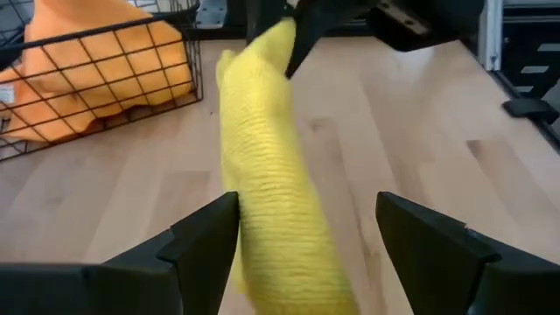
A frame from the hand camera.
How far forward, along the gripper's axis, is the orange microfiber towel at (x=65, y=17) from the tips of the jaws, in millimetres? 212 millimetres.
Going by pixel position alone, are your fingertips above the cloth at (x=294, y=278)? Yes.
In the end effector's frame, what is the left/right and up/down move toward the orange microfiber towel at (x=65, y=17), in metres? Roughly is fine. 0.23 metres left and 0.09 metres up.
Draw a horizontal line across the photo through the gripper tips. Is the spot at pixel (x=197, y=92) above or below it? Above.
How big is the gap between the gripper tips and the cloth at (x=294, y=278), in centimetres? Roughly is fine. 3 centimetres.
